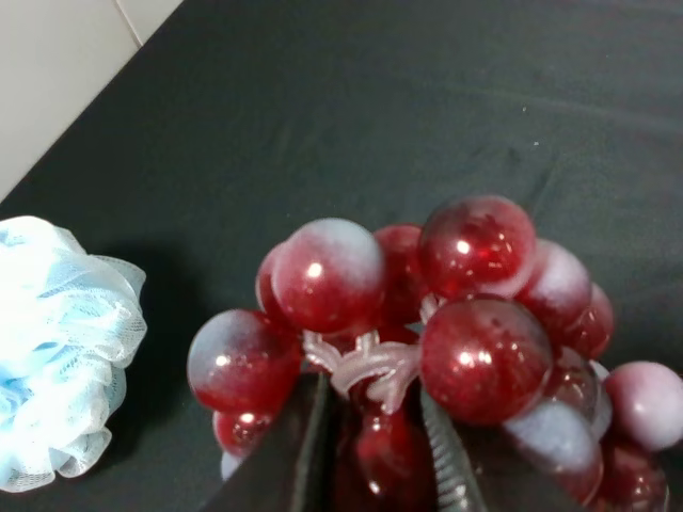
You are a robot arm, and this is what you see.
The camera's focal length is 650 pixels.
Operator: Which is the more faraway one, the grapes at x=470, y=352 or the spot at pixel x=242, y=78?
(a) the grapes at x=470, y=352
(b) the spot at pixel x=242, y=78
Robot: (b) the spot at pixel x=242, y=78
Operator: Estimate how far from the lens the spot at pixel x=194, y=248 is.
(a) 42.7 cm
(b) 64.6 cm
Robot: (a) 42.7 cm
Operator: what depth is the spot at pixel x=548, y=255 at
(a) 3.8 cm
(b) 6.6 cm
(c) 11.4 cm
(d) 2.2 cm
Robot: (c) 11.4 cm
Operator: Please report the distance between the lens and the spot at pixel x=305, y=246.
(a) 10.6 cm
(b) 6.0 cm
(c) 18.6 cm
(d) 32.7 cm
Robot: (a) 10.6 cm
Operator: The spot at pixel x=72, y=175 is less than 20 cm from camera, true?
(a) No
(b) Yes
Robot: (a) No
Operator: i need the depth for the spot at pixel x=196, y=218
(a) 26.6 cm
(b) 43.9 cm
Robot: (b) 43.9 cm
